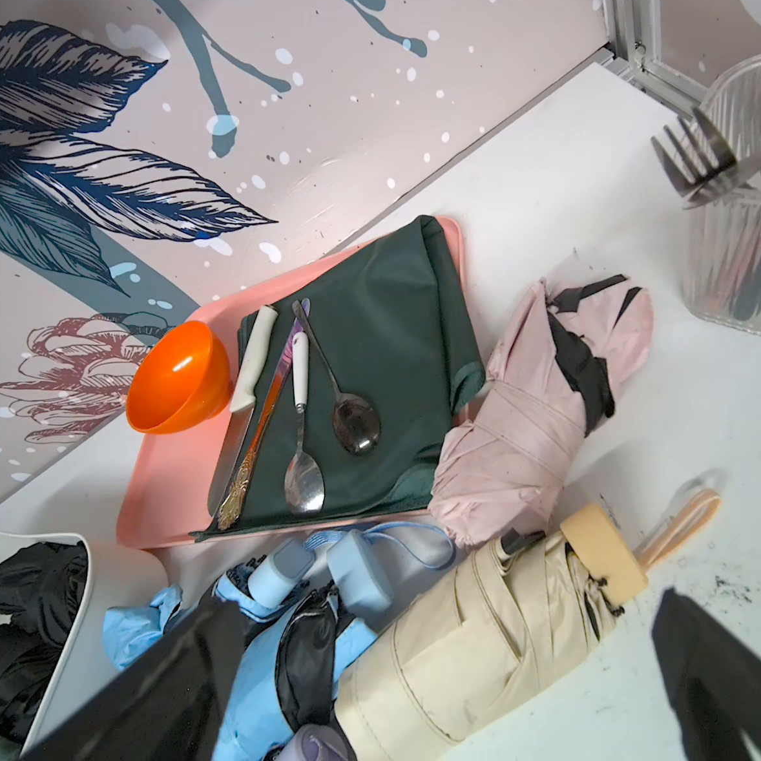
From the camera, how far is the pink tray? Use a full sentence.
Looking through the camera, the pink tray is about 428 mm away.
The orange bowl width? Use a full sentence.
Width-wise, the orange bowl comes in at 118 mm.
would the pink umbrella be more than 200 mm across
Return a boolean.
False
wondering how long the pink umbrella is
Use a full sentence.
End to end, the pink umbrella spans about 176 mm.
